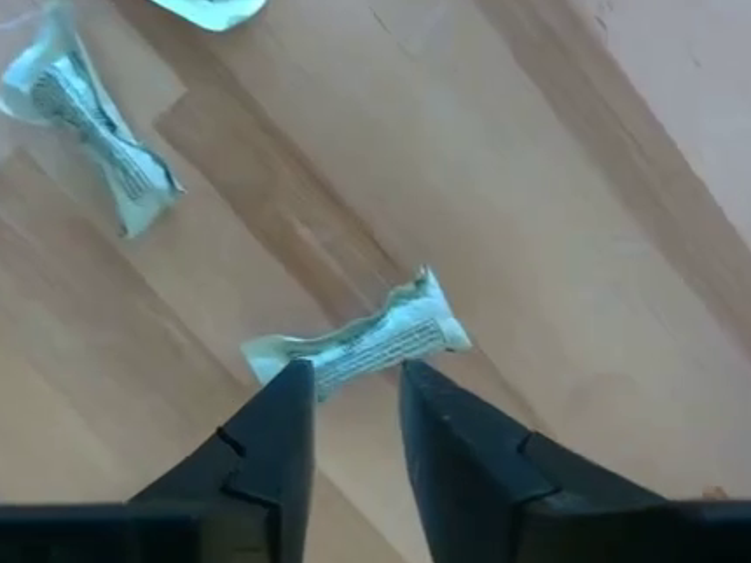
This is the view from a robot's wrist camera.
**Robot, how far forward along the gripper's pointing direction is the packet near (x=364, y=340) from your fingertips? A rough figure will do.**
4 cm

